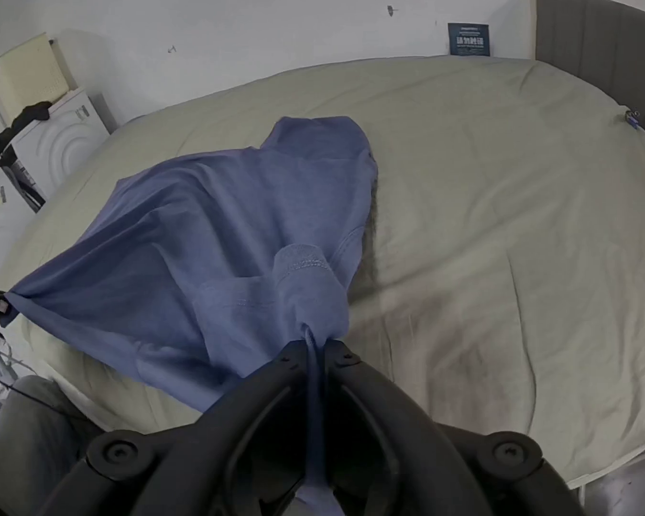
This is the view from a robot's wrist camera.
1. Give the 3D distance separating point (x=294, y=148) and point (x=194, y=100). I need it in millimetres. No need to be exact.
900
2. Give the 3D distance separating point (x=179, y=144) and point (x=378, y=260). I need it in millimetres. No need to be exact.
620
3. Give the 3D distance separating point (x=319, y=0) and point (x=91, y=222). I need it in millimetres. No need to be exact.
1043
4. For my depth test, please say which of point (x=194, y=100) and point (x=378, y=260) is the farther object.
point (x=194, y=100)
